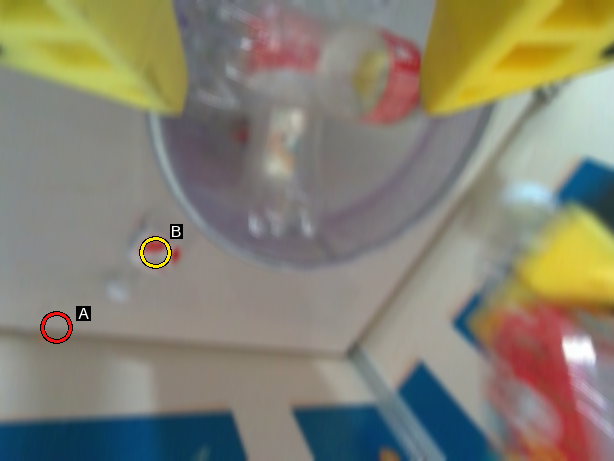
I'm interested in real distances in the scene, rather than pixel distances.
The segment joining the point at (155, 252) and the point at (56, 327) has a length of 214 mm.
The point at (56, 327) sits 543 mm from the camera.
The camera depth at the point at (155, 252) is 480 mm.
